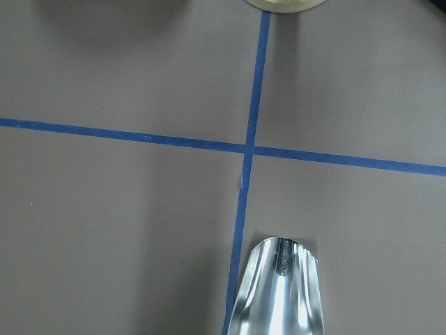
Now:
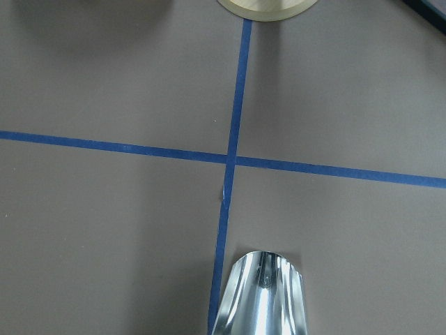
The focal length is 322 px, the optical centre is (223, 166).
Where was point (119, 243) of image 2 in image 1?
[141, 229]
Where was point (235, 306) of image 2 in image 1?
[253, 289]
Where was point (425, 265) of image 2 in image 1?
[436, 251]
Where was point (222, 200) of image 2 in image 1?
[240, 188]
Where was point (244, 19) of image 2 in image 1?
[263, 11]
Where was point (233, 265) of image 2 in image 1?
[252, 250]
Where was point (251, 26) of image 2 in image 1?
[270, 18]
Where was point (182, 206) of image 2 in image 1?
[201, 194]
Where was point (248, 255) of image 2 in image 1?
[266, 240]
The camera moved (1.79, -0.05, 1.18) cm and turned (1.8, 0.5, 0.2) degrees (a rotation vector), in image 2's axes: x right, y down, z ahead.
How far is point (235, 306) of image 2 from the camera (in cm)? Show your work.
Same point in image 1: (253, 289)
Lens distortion: small
Corrected for the turn = (253, 289) rotated by (-1.8, -0.5, -0.2) degrees = (251, 301)
Disparity in x = 251 - 235 = 16 px
Pixels from centre = 251 - 223 = 28 px
Depth = (focal length * move right - pixels from centre * move ahead) / disparity = (322 * 1.79 - 28 * 1.18) / 16 = (576.38 - 33.04) / 16 = 543.34 / 16 = 34.0 cm
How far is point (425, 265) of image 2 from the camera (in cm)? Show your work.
Same point in image 1: (436, 251)
Lens distortion: small
Corrected for the turn = (436, 251) rotated by (-1.8, -0.5, -0.2) degrees = (434, 261)
Disparity in x = 434 - 425 = 9 px, too small to triangulate
Depth by eye ≈ 34.0 cm
